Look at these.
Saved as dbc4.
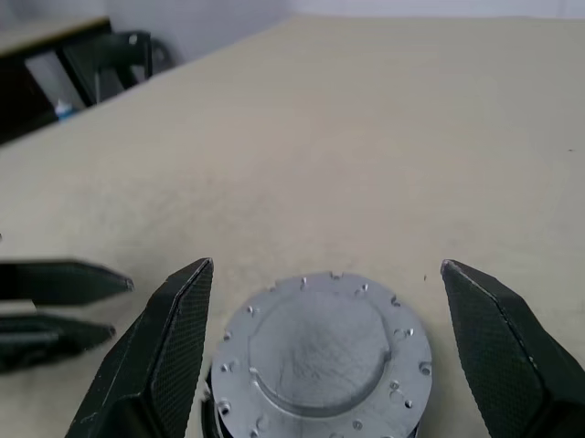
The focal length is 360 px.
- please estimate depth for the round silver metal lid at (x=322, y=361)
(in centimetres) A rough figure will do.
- around 12 cm
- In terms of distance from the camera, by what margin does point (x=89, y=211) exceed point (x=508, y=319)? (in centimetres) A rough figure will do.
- around 23 cm
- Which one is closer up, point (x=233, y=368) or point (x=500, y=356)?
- point (x=500, y=356)
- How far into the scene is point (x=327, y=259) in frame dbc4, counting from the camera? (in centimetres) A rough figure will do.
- around 21 cm
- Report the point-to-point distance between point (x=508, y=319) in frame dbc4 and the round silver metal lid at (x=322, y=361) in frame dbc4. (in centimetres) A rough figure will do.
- around 6 cm
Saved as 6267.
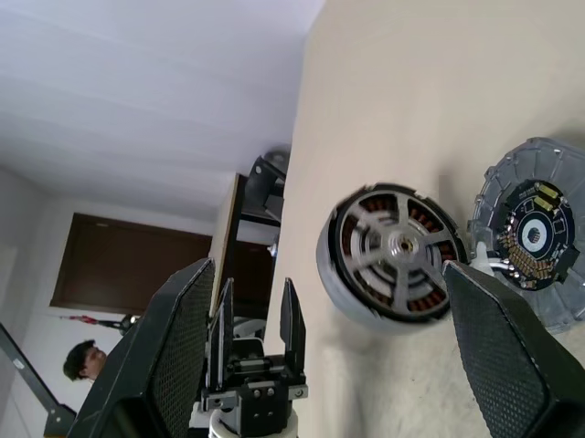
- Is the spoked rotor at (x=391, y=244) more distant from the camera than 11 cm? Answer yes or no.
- yes
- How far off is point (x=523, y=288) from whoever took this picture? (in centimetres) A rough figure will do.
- around 15 cm
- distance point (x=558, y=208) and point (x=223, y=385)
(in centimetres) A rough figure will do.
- around 22 cm
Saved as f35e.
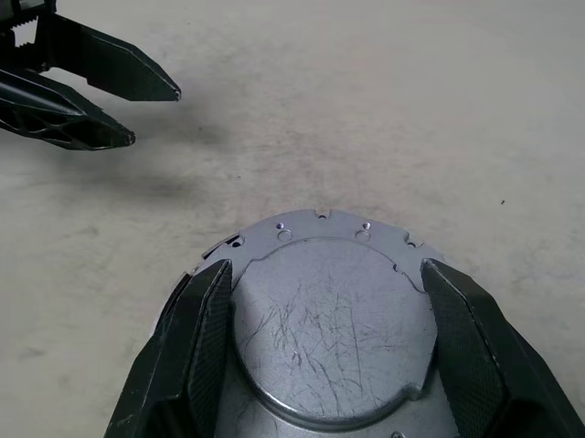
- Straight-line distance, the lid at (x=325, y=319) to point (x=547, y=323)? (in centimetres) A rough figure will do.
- around 8 cm
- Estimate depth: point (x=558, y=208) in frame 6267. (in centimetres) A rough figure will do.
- around 14 cm
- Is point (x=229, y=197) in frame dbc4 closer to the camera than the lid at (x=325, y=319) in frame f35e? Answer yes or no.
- no
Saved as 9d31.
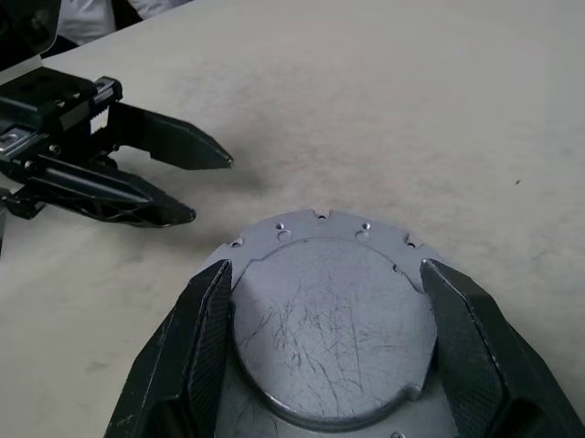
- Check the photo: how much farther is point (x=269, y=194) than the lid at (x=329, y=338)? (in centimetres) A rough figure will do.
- around 10 cm
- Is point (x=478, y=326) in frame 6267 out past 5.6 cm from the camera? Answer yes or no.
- yes
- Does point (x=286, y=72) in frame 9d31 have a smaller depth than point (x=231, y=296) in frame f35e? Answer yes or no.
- no
